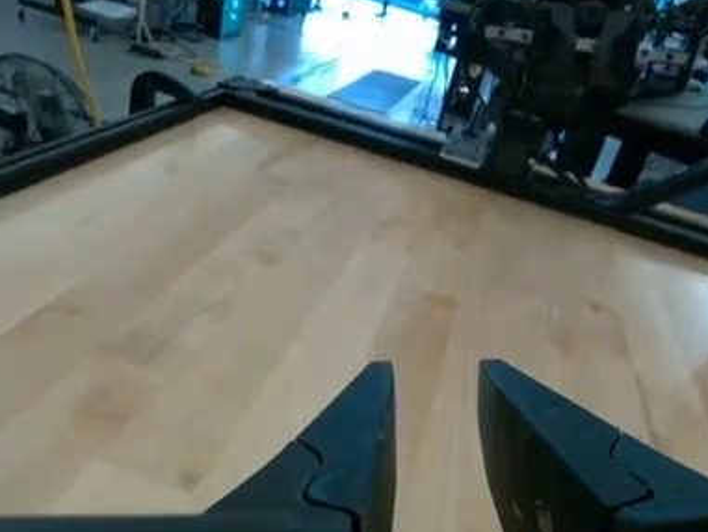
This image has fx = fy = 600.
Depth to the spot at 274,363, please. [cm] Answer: 36.4 cm
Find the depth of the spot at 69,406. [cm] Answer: 30.4 cm
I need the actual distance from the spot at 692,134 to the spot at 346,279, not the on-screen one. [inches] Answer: 32.1 in
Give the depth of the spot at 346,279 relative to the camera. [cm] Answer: 46.7 cm
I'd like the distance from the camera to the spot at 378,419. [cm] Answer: 8.0 cm
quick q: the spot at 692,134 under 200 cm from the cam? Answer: Yes
